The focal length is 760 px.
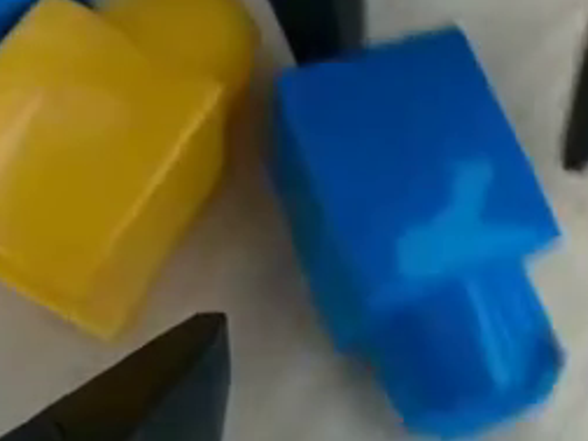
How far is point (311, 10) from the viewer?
0.113 m

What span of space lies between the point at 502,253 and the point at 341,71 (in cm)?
3.5

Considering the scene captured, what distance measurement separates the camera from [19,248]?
0.099 m

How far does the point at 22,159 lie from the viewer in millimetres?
103

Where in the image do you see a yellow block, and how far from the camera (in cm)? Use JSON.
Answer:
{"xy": [61, 150], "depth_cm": 10.3}

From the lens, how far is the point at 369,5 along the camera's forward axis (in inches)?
6.05

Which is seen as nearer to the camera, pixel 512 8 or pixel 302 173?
pixel 302 173

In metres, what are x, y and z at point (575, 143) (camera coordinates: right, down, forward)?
(0.050, -0.014, 0.131)

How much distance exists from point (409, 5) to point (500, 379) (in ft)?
0.278

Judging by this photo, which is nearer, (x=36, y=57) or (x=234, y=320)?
(x=36, y=57)

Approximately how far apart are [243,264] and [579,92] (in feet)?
0.212

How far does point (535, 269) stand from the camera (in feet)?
0.450

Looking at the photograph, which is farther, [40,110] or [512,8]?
[512,8]

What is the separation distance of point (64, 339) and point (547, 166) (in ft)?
0.306

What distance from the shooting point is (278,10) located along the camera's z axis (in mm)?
114

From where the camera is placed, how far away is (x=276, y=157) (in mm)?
123

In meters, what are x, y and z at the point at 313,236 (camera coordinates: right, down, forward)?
(0.003, 0.002, 0.116)

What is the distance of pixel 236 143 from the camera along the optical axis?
0.140 m
